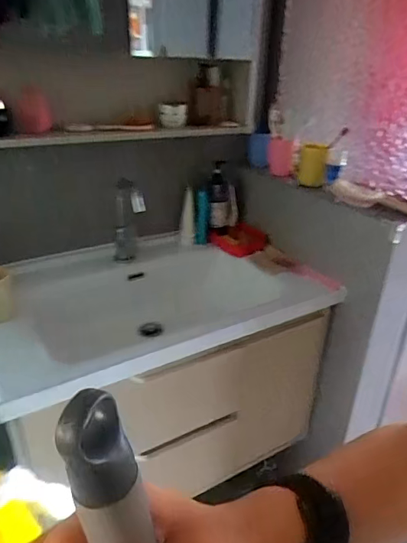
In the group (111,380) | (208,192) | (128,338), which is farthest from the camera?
(208,192)

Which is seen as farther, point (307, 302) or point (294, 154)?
point (294, 154)

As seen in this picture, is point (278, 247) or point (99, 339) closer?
point (99, 339)

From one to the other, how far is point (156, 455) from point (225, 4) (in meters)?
1.055

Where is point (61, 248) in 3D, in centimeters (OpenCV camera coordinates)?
(-41.8, -6.6, 126.2)

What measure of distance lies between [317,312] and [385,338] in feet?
0.596

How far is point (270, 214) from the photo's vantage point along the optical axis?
51.50 inches

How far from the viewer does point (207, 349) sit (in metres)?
0.892

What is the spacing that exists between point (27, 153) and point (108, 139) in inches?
7.03

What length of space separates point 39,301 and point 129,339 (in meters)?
0.247

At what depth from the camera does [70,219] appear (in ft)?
3.845

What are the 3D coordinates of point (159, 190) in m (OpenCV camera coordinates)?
(-0.121, -0.224, 1.178)

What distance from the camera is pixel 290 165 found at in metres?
1.267

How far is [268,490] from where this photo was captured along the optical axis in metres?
0.267

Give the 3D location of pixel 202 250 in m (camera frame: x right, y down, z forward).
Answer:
(-0.003, -0.063, 1.290)

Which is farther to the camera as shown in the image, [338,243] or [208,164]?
[338,243]

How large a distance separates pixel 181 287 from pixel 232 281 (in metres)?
0.147

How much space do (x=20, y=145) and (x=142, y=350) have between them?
51.0 centimetres

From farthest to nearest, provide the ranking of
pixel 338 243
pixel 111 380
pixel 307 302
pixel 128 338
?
pixel 338 243
pixel 128 338
pixel 307 302
pixel 111 380

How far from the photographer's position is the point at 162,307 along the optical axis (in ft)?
3.861

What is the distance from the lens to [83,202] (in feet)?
3.687

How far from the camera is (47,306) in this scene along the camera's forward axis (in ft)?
3.407

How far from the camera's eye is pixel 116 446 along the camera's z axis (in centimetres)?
14.9
